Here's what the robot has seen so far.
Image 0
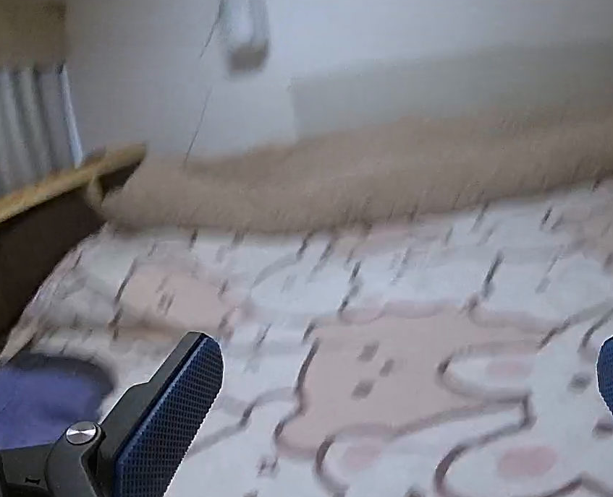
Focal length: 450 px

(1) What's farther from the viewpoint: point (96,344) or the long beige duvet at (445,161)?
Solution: the long beige duvet at (445,161)
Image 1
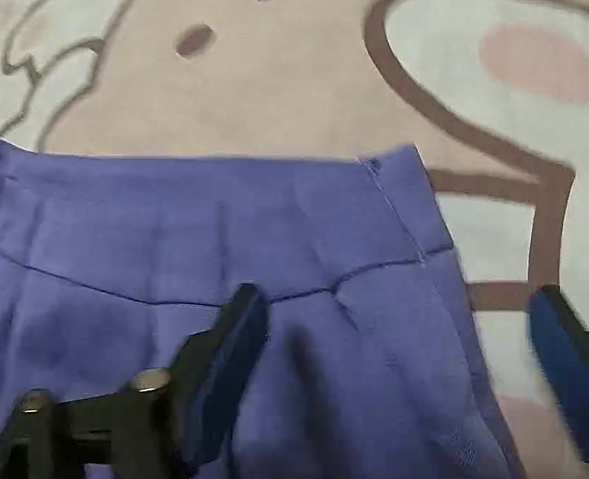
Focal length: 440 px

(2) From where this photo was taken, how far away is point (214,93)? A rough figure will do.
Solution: 0.22 meters
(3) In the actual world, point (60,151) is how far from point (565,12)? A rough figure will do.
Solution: 0.30 meters
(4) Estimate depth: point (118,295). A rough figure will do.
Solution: 0.19 meters
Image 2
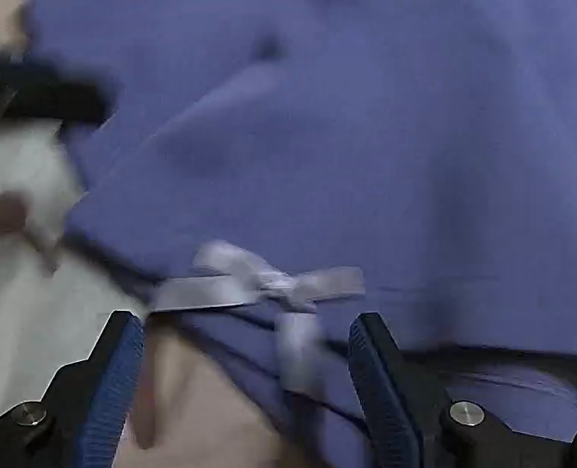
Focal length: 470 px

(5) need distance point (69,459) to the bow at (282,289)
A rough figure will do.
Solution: 0.09 meters
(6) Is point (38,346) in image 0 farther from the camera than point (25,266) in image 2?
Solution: yes
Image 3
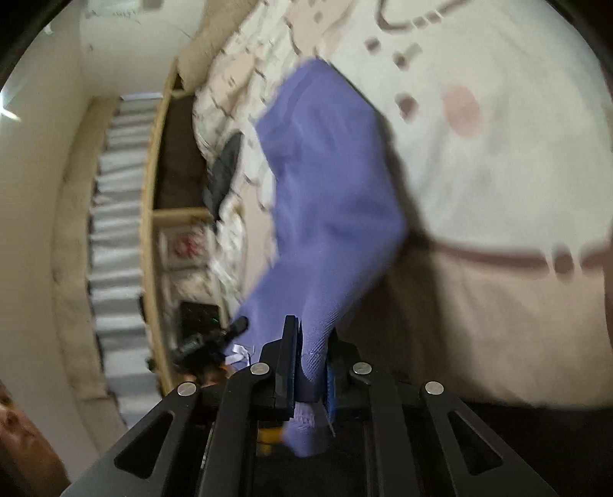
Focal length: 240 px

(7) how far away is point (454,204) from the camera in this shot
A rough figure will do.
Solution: 0.12 meters
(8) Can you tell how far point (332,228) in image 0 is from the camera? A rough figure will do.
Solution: 1.13 meters
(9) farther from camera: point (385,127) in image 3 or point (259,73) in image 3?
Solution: point (259,73) in image 3
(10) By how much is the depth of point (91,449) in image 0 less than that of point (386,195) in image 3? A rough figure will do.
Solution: 0.07 meters
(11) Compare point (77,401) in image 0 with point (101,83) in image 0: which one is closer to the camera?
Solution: point (77,401) in image 0
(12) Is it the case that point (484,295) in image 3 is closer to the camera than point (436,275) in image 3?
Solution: yes
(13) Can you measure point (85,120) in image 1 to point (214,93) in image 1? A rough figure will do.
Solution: 0.10 meters
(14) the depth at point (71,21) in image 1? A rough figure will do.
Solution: 0.31 meters
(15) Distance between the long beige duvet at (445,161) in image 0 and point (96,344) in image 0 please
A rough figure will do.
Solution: 0.93 meters
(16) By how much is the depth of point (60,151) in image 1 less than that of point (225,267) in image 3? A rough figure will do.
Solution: 0.30 meters
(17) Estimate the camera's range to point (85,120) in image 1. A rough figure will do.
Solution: 0.25 meters
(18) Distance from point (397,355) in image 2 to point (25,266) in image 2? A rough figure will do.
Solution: 0.13 meters
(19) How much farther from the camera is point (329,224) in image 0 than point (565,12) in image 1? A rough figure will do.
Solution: 0.96 meters
